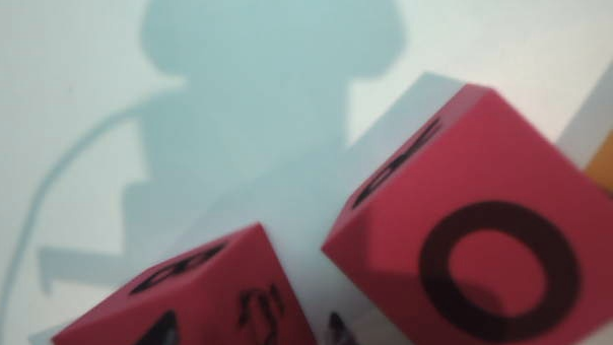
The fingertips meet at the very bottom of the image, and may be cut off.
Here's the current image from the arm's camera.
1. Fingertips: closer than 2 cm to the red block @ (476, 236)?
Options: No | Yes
No
